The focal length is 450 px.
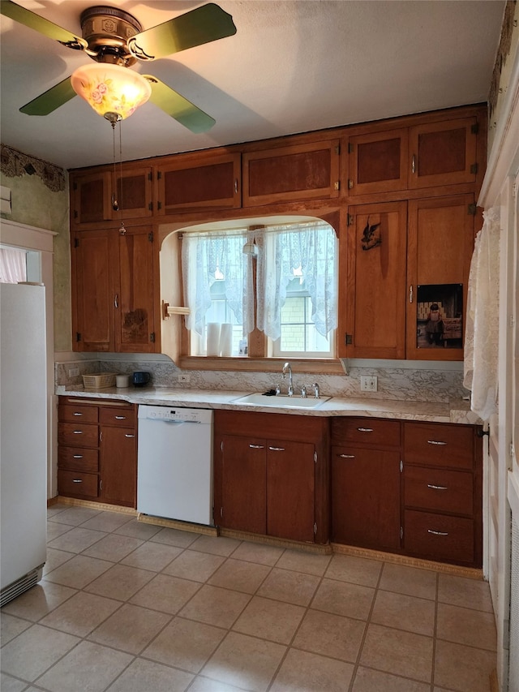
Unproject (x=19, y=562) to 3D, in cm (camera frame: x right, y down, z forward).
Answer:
(-126, 114, 237)

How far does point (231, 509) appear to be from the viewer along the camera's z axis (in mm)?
3043

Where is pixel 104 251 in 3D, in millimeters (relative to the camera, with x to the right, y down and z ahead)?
(-1297, -785, 3770)

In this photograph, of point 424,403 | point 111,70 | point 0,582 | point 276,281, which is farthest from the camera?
point 276,281

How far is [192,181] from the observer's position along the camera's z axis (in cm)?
341

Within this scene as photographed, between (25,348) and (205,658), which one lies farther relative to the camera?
(25,348)

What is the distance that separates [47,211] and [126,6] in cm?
221

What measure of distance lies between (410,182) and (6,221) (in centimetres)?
283

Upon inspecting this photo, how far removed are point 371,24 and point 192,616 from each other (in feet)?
9.39

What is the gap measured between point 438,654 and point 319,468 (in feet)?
3.64

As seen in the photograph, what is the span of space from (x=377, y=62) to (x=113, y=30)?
1256 mm

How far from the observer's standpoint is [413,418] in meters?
2.65

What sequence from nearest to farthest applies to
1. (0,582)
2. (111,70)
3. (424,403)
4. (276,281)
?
(111,70) → (0,582) → (424,403) → (276,281)

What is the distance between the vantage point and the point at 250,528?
3000 mm

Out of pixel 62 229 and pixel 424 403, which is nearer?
pixel 424 403

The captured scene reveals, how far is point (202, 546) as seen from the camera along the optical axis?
9.73 feet

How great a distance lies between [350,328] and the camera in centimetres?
301

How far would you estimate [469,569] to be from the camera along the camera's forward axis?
2586 millimetres

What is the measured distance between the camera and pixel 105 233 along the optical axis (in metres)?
3.75

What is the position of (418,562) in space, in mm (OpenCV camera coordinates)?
(947, 1287, 2684)

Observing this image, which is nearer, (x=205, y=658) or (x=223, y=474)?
(x=205, y=658)

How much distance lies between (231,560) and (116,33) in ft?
9.18

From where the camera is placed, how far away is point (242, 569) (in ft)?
8.74
